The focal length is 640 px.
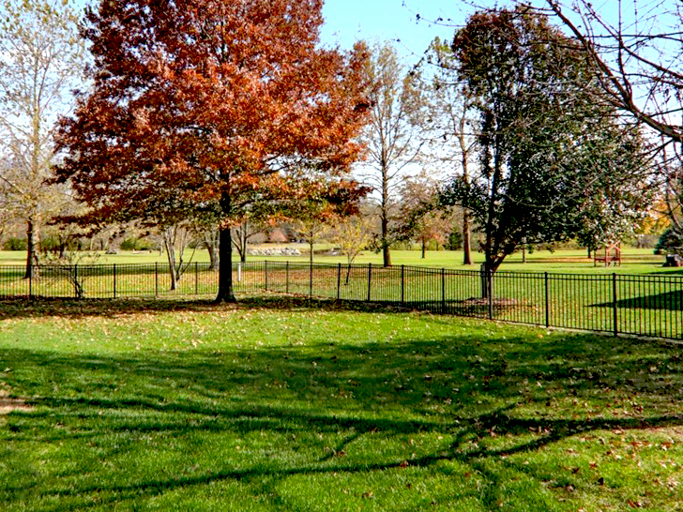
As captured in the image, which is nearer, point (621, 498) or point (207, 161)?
point (621, 498)

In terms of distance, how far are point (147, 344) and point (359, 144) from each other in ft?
31.2

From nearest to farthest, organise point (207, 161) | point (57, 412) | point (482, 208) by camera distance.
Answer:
1. point (57, 412)
2. point (207, 161)
3. point (482, 208)

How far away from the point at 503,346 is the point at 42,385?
7.71 meters

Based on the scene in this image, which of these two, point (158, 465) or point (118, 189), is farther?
point (118, 189)

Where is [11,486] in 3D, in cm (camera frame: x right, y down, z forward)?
(-254, 176, 491)

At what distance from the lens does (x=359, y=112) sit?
61.2ft

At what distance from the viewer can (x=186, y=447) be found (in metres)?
5.85

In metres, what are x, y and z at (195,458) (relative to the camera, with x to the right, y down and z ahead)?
(-1.27, 1.73, 5.59)

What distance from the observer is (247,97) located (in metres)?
16.0

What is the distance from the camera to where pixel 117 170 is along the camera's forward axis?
1624cm

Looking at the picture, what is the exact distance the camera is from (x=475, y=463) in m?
5.69

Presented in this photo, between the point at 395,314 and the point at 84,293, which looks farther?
the point at 84,293

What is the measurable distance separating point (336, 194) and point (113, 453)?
1366 centimetres

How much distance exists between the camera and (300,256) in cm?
5030

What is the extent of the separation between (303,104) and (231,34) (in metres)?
2.74

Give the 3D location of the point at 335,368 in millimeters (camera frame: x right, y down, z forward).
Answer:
(-105, 1640, 9630)

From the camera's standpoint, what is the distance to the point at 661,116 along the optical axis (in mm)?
7343

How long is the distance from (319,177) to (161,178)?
4.54 meters

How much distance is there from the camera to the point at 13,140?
78.1 feet

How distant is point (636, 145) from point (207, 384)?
583cm

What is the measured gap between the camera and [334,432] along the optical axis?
253 inches

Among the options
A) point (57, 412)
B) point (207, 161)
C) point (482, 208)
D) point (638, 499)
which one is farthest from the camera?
point (482, 208)
